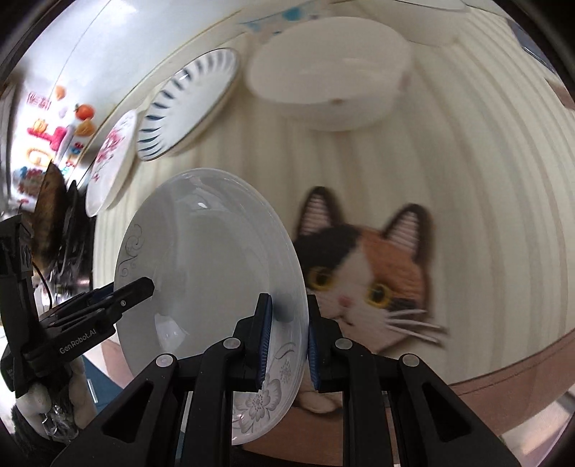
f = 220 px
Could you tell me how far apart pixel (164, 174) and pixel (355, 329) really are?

~26.1 cm

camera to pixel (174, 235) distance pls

~16.9 cm

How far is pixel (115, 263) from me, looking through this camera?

~26.3 cm

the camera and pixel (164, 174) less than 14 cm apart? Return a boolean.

false

